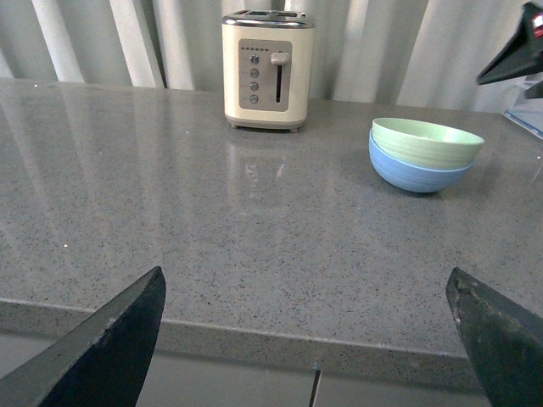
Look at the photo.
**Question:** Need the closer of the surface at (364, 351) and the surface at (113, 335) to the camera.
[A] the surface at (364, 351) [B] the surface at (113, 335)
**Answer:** B

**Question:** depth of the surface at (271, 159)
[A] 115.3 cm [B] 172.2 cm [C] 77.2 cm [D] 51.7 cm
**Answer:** D

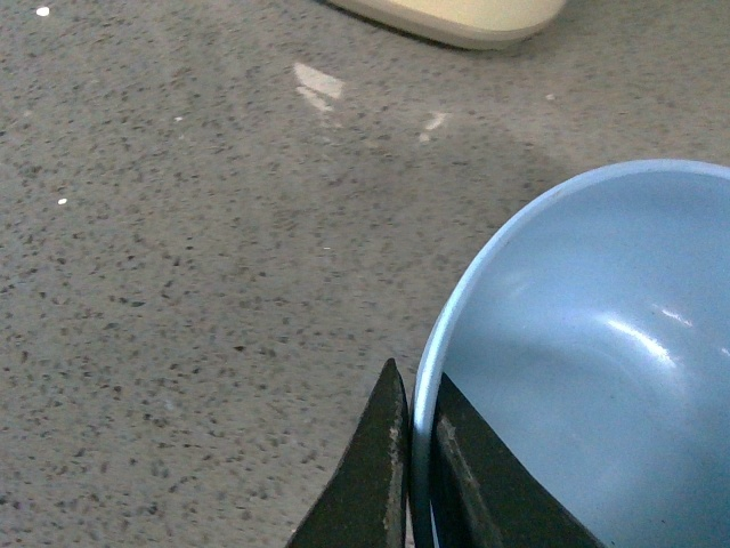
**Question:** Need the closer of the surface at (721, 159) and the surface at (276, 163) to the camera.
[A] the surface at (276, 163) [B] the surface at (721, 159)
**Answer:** A

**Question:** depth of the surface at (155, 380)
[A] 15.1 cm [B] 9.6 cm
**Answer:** A

